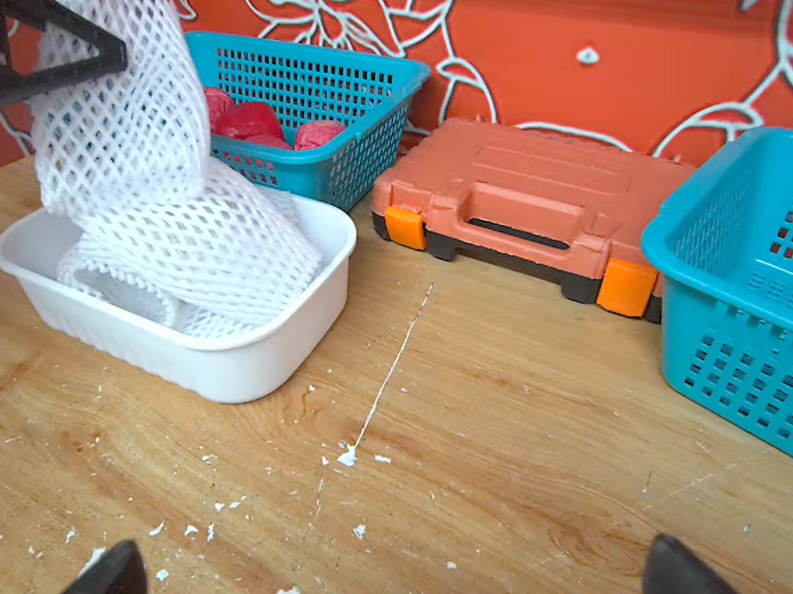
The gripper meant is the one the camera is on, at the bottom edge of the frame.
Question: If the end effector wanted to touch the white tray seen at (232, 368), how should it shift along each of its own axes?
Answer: 10.2 centimeters left, 9.9 centimeters down, 19.0 centimeters forward

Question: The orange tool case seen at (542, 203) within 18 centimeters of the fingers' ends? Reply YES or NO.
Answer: NO

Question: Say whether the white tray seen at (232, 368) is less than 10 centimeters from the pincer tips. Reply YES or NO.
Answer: NO

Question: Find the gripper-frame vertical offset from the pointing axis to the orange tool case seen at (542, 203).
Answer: 5.7 centimeters down

